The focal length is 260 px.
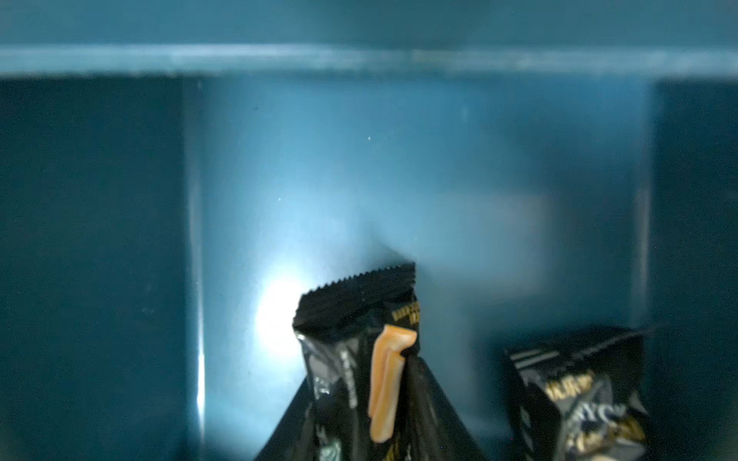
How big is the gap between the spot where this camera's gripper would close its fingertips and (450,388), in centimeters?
3.4

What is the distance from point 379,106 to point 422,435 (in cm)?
10.1

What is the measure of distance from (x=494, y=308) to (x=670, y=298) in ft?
0.19

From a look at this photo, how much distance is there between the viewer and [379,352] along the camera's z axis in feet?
0.24

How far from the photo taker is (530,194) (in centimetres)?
9.9

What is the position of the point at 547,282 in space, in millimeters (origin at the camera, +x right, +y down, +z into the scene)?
(70, 20, 99)

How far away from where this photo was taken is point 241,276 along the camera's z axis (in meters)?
0.10

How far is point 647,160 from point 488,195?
0.06 meters

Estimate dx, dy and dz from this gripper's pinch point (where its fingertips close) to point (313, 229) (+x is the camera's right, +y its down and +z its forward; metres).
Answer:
(-0.021, -0.050, 0.007)

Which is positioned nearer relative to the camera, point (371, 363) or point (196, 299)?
point (371, 363)

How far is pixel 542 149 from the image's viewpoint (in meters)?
0.10

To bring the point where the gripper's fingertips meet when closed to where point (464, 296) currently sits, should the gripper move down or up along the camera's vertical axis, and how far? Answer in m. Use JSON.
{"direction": "up", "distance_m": 0.025}

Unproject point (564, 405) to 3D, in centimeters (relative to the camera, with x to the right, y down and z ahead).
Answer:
(6.2, 5.2, 8.0)

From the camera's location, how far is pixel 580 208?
0.10 m

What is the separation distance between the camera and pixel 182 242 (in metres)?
0.10

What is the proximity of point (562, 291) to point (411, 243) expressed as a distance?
0.196ft

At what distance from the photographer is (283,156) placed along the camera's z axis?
0.10m

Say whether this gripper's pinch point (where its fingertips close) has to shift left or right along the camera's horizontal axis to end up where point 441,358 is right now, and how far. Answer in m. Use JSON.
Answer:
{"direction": "right", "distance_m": 0.029}

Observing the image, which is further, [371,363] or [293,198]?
[293,198]

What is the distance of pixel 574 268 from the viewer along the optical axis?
0.10 metres

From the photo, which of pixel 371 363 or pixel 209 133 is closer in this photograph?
pixel 371 363

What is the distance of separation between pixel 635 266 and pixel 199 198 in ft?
0.56

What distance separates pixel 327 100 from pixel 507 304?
102 mm

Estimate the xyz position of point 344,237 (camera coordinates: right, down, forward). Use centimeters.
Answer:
(-0.8, 0.4, 10.2)

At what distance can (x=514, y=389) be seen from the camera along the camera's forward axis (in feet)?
0.30
